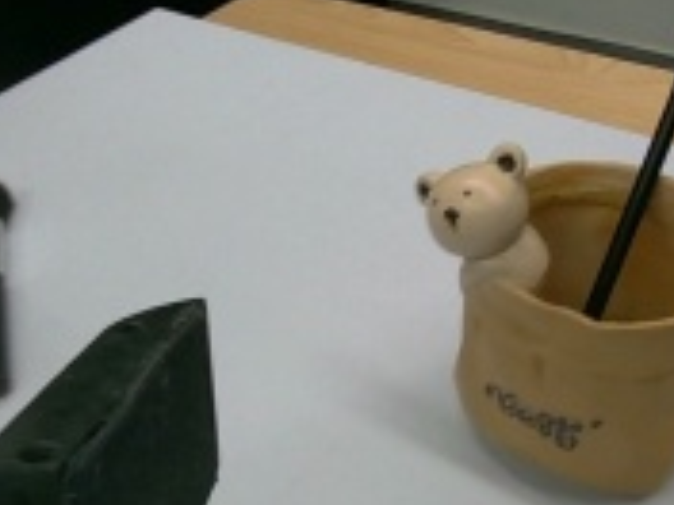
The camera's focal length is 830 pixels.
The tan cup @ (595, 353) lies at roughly 0.205 metres from the camera.
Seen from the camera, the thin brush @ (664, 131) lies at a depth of 0.232 metres.
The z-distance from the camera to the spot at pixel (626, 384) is 0.208 metres.
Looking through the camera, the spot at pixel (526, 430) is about 0.240 metres away.
